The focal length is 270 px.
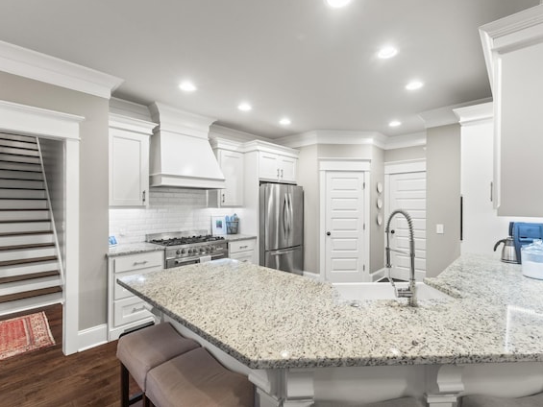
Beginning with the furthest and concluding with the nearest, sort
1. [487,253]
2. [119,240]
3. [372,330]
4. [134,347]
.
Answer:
1. [119,240]
2. [487,253]
3. [134,347]
4. [372,330]

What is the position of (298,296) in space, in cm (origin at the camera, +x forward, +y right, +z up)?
(133, 14, -46)

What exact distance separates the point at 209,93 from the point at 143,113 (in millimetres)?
1034

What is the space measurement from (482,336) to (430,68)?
2309 millimetres

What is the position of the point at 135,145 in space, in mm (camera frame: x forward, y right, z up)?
(3210, -1573, 679)

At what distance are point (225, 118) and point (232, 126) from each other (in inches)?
15.4

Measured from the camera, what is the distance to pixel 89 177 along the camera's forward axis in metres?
2.68

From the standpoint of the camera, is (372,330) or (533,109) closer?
(372,330)

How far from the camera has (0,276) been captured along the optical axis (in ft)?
12.1

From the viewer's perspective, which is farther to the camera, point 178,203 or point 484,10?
point 178,203

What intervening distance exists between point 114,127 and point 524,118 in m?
3.45

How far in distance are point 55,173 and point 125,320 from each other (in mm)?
1987

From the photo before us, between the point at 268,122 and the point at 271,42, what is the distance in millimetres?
2005

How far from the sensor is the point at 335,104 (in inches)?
128

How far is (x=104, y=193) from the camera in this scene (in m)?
2.77

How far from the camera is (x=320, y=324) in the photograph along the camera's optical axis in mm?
1004

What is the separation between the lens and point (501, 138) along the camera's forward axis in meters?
1.29

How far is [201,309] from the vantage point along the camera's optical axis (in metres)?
1.20

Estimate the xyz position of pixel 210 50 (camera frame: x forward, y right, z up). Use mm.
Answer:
(2164, -479, 1224)

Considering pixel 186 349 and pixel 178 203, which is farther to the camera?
pixel 178 203

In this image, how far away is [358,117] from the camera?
376 centimetres

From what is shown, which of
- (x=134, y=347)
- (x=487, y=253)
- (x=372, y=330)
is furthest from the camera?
(x=487, y=253)

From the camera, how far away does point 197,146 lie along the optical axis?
3723 millimetres
